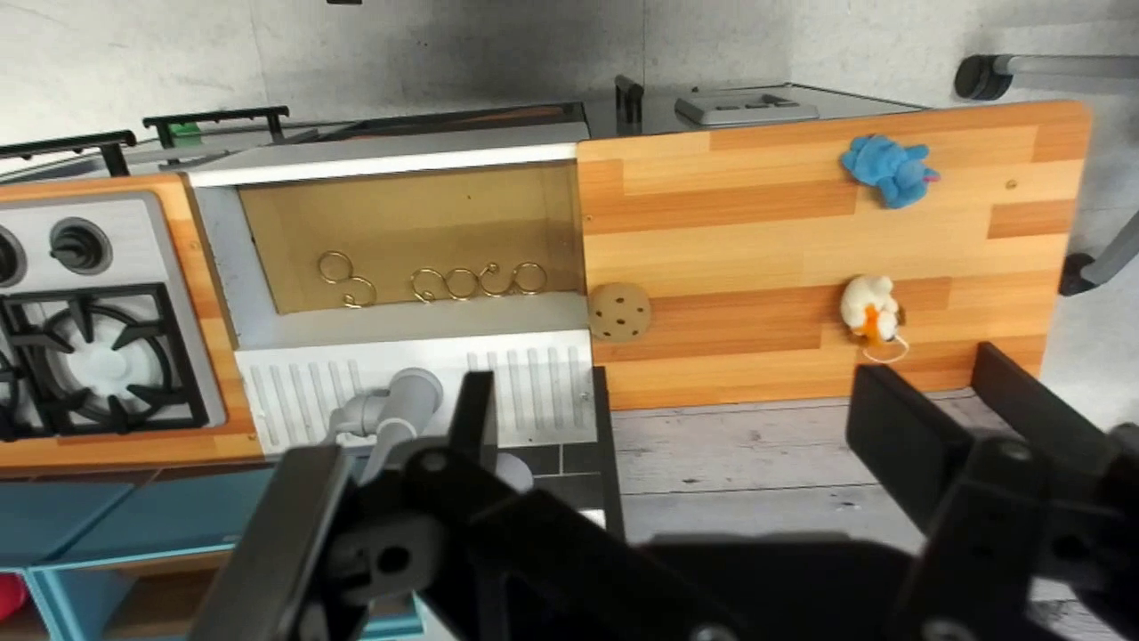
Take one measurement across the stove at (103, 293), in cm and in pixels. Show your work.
True size ≈ 21.7 cm
Edges: (97, 197), (113, 432)
Apparent size = √((113 − 97)² + (432 − 197)²) = 236 px
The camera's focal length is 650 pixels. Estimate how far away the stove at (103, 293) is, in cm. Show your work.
Depth = focal length × true size ÷ apparent size = 650 × 21.7 ÷ 236 = 59.8 cm
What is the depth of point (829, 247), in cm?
53.9
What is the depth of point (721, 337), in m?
0.58
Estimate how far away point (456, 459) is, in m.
0.12
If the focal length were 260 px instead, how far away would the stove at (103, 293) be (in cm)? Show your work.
Depth = focal length × true size ÷ apparent size = 260 × 21.7 ÷ 236 = 23.9 cm
